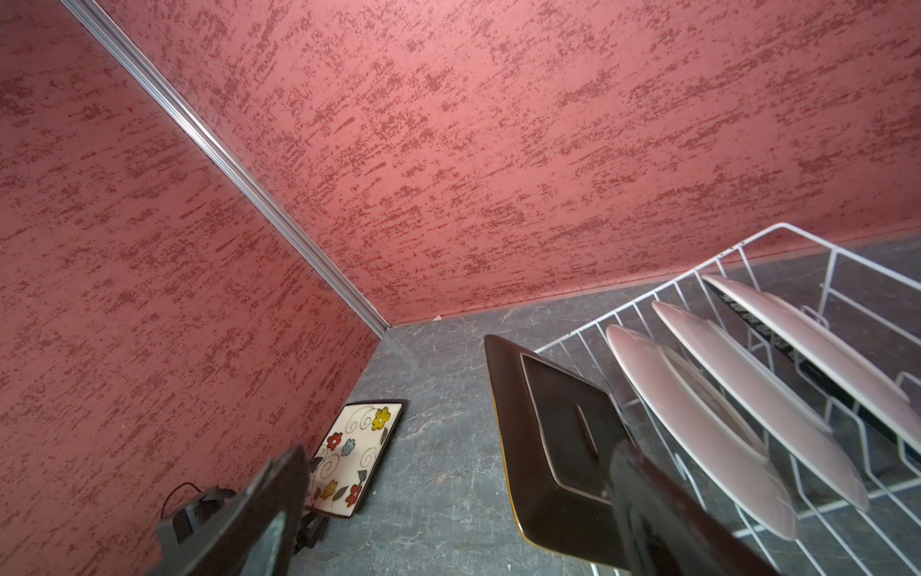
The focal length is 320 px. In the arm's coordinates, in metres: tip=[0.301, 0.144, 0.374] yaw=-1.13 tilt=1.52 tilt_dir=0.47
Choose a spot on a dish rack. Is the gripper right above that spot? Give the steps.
Dish rack: pixel (832, 529)
Going straight down, the gripper lands: below the picture
Error right in the picture ≈ 0.153 m
Error up in the picture ≈ 0.078 m
Picture right, in the arm's axes = (cos(yaw), sin(yaw)) = (cos(-1.13), sin(-1.13)) = (0.427, -0.904)
Picture up, in the arm's axes = (-sin(yaw), cos(yaw)) = (0.904, 0.427)
Move = error right × picture right + error up × picture up = 0.153 × (0.427, -0.904) + 0.078 × (0.904, 0.427) = (0.136, -0.105) m
New position = tip + move = (0.301, 0.144) + (0.136, -0.105) = (0.437, 0.039) m
Distance to move = √(0.136² + (-0.105)²) = 0.172 m
Lined up (within 0.02 m)? 0.172 ≥ 0.02, so no
